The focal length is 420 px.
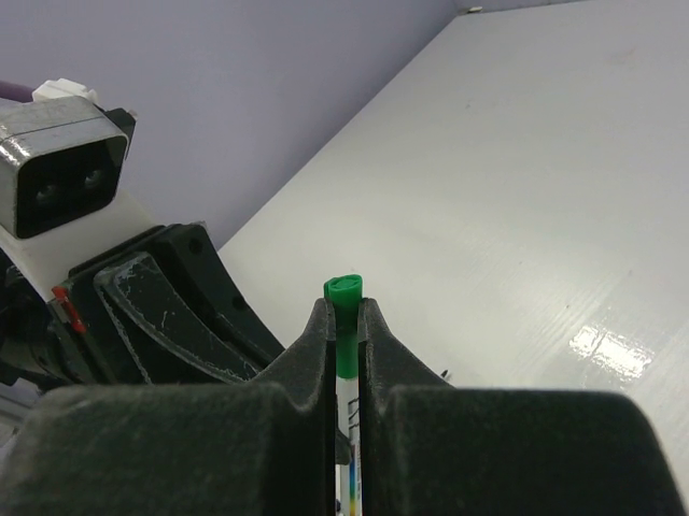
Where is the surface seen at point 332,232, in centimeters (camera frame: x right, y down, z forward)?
(-2.6, -4.1, 55.7)

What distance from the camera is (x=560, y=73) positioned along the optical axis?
1.633 feet

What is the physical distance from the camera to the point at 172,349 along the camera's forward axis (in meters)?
0.163

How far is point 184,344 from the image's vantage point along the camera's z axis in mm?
167

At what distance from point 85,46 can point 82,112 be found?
528 mm

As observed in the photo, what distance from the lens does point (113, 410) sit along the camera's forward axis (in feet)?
0.111

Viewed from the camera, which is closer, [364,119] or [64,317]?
[64,317]

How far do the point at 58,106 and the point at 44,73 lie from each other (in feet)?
1.733

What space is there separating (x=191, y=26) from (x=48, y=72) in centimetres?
19.5

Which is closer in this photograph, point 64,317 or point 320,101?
point 64,317

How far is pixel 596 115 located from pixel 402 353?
0.440 m

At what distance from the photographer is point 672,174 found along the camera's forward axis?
0.338 m

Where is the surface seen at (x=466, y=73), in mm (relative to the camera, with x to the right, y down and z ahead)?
(169, -280, 618)

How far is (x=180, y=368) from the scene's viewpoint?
0.571 feet

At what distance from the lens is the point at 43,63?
535mm

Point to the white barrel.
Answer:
(348,400)

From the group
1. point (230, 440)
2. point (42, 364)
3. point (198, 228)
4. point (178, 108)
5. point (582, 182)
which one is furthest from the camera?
point (178, 108)

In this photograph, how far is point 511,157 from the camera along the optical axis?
0.456 m
